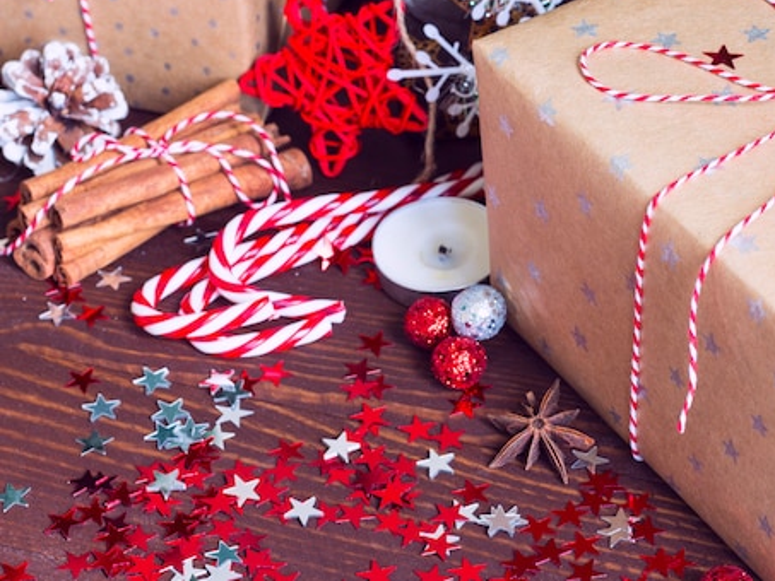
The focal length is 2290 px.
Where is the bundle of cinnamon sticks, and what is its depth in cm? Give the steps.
Position in the image: (144, 190)
Endpoints: (14, 252), (274, 132)
Span in the image = √((274 - 14)² + (252 - 132)²) = 286 px
Physical span ≈ 9.8 cm
Depth = focal length · physical span / span in the image = 2290 · 9.8 / 286 = 78.5 cm
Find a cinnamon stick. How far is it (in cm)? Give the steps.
Position in the image: (177, 207)
Endpoints: (57, 252), (307, 159)
Span in the image = √((307 - 57)² + (252 - 159)²) = 267 px
Physical span ≈ 9.1 cm
Depth = focal length · physical span / span in the image = 2290 · 9.1 / 267 = 78.0 cm
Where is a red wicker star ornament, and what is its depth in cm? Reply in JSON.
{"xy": [336, 77], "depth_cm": 79.9}
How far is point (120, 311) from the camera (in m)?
0.770
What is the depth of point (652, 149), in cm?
67.4
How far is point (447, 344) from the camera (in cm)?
73.8
